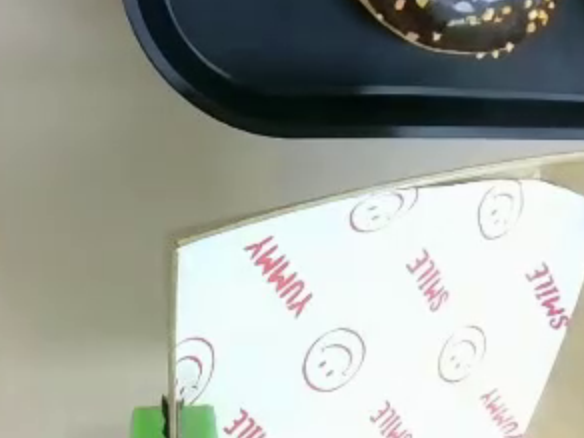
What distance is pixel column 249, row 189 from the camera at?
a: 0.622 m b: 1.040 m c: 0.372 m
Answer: c
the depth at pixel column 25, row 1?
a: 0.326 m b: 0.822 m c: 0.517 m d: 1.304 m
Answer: a
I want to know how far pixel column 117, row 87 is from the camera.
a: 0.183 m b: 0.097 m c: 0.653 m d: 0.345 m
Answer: d
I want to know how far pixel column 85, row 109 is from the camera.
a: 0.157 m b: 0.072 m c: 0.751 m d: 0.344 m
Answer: d
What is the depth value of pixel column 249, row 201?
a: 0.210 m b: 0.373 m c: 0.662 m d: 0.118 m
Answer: b
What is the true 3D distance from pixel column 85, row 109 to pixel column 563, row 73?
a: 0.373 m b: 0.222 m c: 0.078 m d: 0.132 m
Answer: b
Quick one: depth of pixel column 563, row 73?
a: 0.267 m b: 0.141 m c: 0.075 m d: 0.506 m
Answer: a
